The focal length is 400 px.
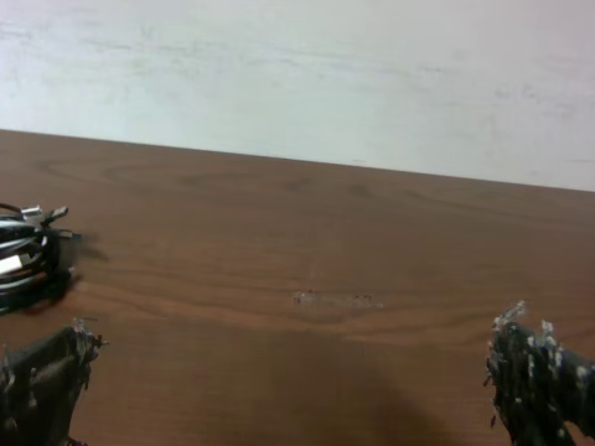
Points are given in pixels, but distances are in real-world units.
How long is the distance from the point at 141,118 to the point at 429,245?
0.444m

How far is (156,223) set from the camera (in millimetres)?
431

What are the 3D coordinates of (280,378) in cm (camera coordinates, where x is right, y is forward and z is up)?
(-1.2, 28.4, -11.0)

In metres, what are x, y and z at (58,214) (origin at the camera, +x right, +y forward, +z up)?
(-0.215, 0.352, 0.007)

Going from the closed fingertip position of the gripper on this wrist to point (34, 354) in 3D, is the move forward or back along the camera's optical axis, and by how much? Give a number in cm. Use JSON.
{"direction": "back", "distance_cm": 1.8}

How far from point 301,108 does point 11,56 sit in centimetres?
41.7

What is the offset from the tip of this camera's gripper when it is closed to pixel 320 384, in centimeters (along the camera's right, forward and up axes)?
(2.0, 18.9, -8.0)

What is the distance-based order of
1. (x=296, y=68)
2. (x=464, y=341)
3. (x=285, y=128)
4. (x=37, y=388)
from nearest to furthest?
(x=37, y=388), (x=464, y=341), (x=296, y=68), (x=285, y=128)

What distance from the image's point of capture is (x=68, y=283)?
339 millimetres

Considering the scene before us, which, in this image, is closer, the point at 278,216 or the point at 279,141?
the point at 278,216

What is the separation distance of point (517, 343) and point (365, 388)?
0.218m

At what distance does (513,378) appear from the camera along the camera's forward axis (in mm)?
86

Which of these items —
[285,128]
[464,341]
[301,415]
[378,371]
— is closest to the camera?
[301,415]

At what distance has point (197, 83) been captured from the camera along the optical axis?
1.853 feet

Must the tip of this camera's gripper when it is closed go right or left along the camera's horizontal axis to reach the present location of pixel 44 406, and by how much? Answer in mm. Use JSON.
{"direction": "left", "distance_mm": 47}

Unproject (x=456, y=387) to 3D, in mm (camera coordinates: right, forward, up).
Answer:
(115, 295, -119)

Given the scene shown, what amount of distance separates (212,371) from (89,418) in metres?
0.081

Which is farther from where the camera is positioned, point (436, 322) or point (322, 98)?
point (322, 98)

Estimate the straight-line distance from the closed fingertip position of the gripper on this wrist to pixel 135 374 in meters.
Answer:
0.219

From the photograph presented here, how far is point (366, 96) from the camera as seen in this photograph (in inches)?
22.44

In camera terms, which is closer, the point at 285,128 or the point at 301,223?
the point at 301,223

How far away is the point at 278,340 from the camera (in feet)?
1.030

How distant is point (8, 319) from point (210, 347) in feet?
0.520

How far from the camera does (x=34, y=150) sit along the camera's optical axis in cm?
55.0

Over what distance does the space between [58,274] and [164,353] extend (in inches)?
4.90

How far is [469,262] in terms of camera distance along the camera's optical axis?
43.3 cm

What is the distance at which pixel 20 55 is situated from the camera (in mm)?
546
